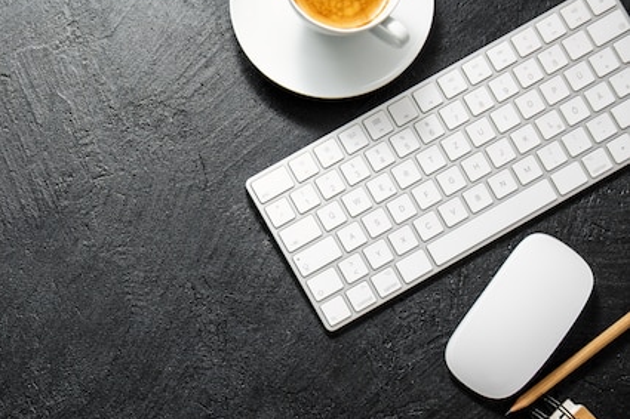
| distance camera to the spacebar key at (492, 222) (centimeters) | 112 |
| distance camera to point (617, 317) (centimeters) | 113 |
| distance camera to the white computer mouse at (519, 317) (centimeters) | 110 |
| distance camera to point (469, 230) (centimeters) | 112 |
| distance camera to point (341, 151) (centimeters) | 113 |
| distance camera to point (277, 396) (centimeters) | 114 |
